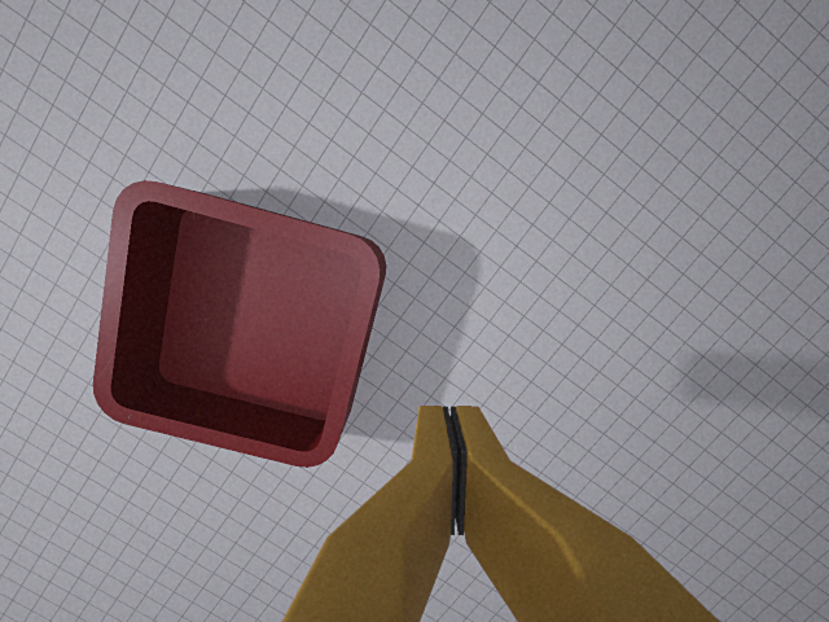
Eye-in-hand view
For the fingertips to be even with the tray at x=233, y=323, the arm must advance seven centimetres.
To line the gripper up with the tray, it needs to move nine centimetres left.
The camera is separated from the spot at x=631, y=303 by seventeen centimetres.
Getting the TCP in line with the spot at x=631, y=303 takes nine centimetres right and two centimetres up.
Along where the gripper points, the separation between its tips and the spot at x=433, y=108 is eight centimetres.
